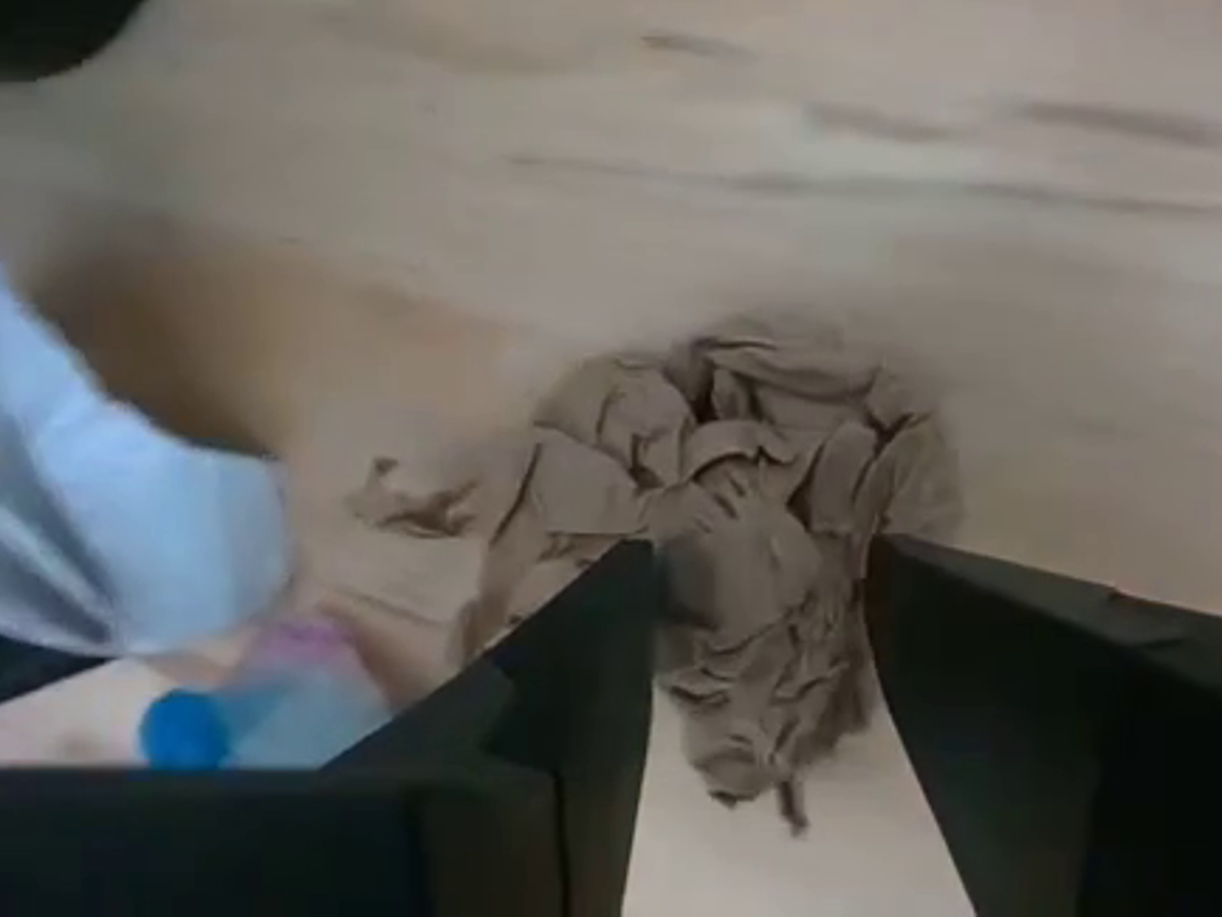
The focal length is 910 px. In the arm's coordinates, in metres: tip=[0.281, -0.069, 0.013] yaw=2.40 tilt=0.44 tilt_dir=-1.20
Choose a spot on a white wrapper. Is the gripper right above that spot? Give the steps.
White wrapper: at (35, 512)
Where the gripper would land: (770, 560)
Gap right in the picture ≈ -0.115 m
Gap up in the picture ≈ -0.003 m
Picture right, in the arm's axes = (cos(yaw), sin(yaw)) = (cos(2.40), sin(2.40)) = (-0.737, 0.675)
Picture up, in the arm's axes = (-sin(yaw), cos(yaw)) = (-0.675, -0.737)
Move = gap right × picture right + gap up × picture up = -0.115 × (-0.737, 0.675) + (-0.003) × (-0.675, -0.737) = (0.087, -0.075) m
Goal = tip + move = (0.281, -0.069) + (0.087, -0.075) = (0.368, -0.144) m
Distance to move = √(0.087² + (-0.075)²) = 0.115 m
Lined up (within 0.02 m)? 0.115 ≥ 0.02, so no
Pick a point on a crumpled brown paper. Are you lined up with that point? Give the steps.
Crumpled brown paper: at (726, 537)
Where the gripper would land: (770, 560)
Gap right in the picture ≈ -0.006 m
Gap up in the picture ≈ 0.002 m
Picture right, in the arm's axes = (cos(yaw), sin(yaw)) = (cos(2.40), sin(2.40)) = (-0.737, 0.675)
Picture up, in the arm's axes = (-sin(yaw), cos(yaw)) = (-0.675, -0.737)
Move = gap right × picture right + gap up × picture up = -0.006 × (-0.737, 0.675) + 0.002 × (-0.675, -0.737) = (0.003, -0.006) m
Goal = tip + move = (0.281, -0.069) + (0.003, -0.006) = (0.284, -0.075) m
Distance to move = √(0.003² + (-0.006)²) = 0.007 m
Lined up (within 0.02 m)? 0.007 < 0.02, so yes
